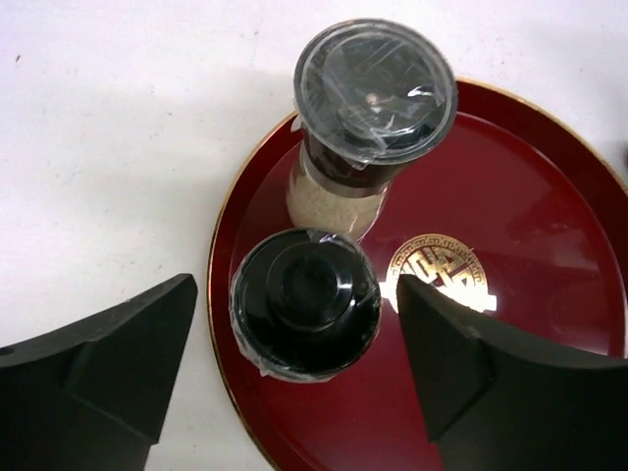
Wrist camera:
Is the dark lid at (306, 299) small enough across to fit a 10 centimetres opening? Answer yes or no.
Yes
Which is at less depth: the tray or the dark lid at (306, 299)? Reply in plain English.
For the tray versus the dark lid at (306, 299), closer to the camera is the dark lid.
